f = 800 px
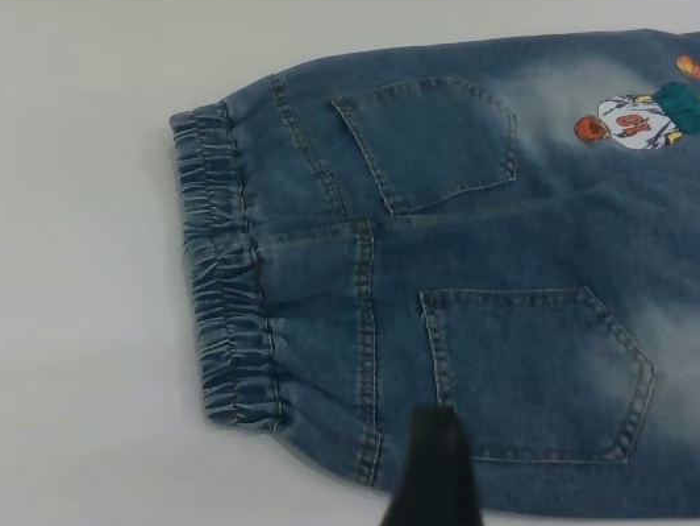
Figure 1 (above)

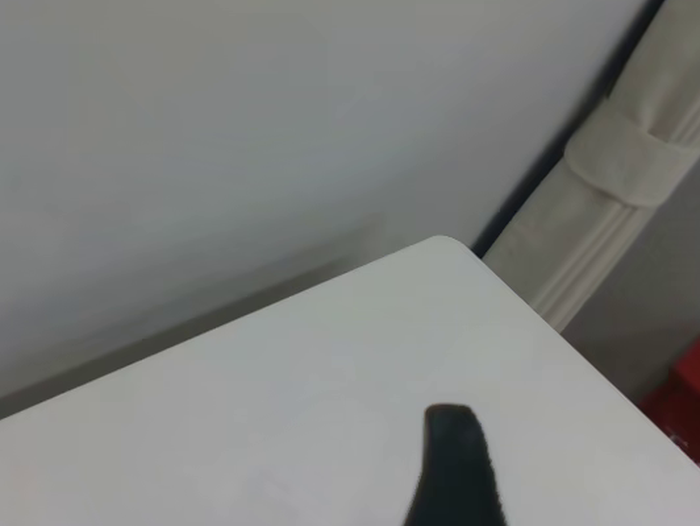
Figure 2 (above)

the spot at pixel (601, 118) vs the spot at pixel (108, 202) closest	spot at pixel (108, 202)
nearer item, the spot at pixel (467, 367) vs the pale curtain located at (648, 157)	spot at pixel (467, 367)
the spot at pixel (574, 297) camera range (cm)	141
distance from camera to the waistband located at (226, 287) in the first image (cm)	49
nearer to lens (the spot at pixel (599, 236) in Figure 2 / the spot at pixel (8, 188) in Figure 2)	spot at pixel (8, 188) in Figure 2
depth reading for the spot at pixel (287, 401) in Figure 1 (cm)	46
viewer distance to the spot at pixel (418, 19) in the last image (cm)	69
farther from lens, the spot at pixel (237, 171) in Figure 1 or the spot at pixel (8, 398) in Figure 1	spot at pixel (237, 171) in Figure 1
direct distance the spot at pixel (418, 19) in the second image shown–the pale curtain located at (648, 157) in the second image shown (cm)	64
